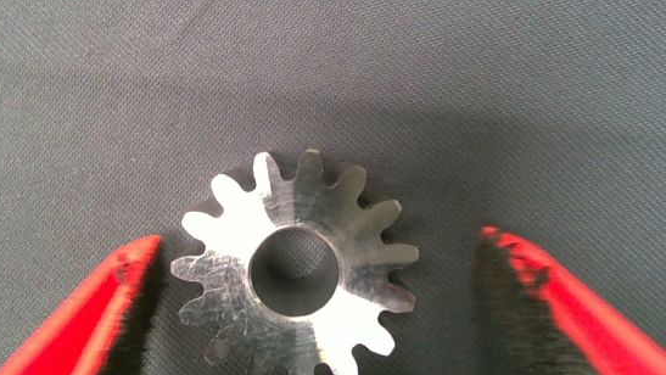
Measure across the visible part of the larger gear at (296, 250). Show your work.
True span: about 4.1 cm
Edges: (281, 364), (311, 151)
Span in the image = sqrt((311 - 281)^2 + (364 - 151)^2) = 215 px
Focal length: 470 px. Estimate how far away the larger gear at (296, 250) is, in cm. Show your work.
Distance = focal length * true span / span in the image = 470 * 4.1 / 215 = 9.0 cm
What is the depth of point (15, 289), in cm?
10.3
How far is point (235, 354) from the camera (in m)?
0.089
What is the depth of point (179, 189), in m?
0.102
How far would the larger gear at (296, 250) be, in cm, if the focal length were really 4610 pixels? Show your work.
Distance = focal length * true span / span in the image = 4610 * 4.1 / 215 = 87.9 cm
